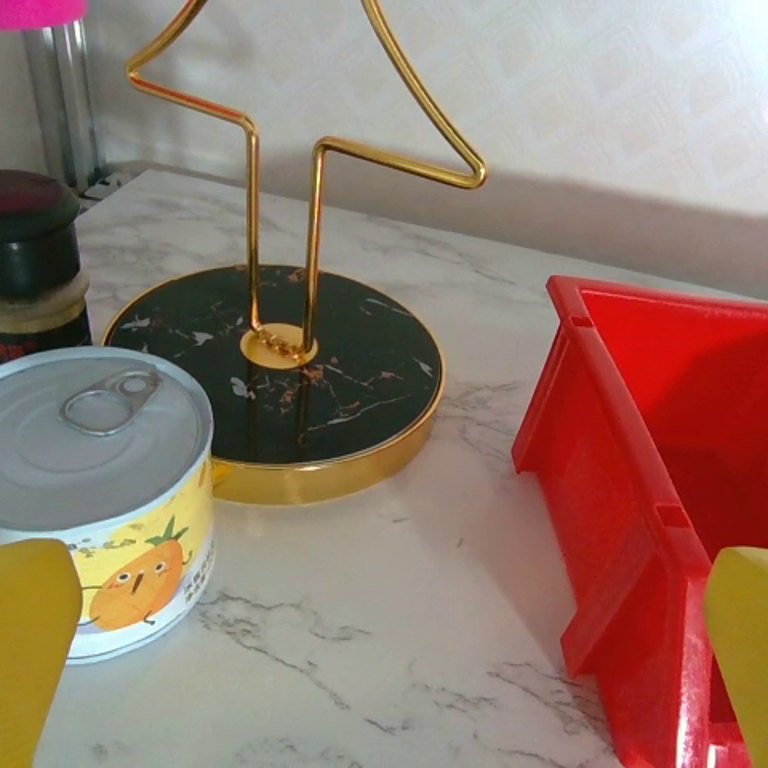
Where, right or left, would the dark-capped jar be in a left-right mirrored copy of the picture?
a. right b. left
=> a.
Where, left or right, would the dark-capped jar be in a top-bottom flipped copy of the picture?
a. left b. right
=> a.
Which border of the image, left or right, is farther from the red containers at <676, 450>?
a. left b. right
=> a.
